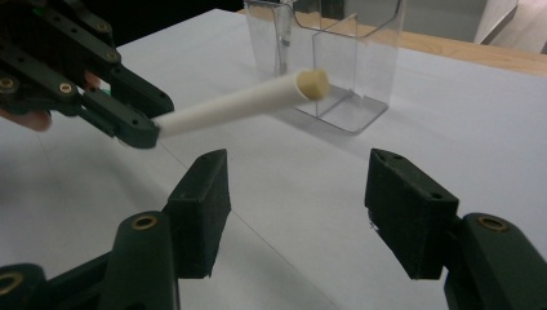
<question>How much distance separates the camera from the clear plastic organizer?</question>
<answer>19.5 cm</answer>
